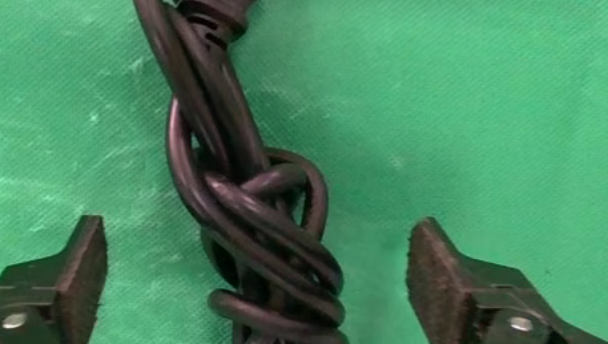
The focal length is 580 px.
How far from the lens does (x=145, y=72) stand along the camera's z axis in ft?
0.558

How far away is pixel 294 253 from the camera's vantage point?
0.477 feet

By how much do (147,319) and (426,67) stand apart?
11.7 cm

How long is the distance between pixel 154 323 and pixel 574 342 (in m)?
0.118

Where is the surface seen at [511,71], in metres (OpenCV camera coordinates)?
(0.062, -0.030, 0.189)

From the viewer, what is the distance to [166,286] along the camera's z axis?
0.581ft

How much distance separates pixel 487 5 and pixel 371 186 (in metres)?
0.064

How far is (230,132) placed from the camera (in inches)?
5.68

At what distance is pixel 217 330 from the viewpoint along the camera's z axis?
180 mm

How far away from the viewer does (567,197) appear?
195 millimetres

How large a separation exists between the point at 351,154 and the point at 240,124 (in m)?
0.049

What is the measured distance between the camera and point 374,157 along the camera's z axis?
18.4cm

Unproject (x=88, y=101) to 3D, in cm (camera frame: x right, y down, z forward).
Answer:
(-6.5, -2.1, 16.9)

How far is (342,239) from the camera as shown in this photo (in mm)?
185

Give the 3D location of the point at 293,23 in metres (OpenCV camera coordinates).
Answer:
(-0.004, -0.044, 0.177)

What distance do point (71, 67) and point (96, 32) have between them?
0.013 meters

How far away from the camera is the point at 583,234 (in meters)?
0.197
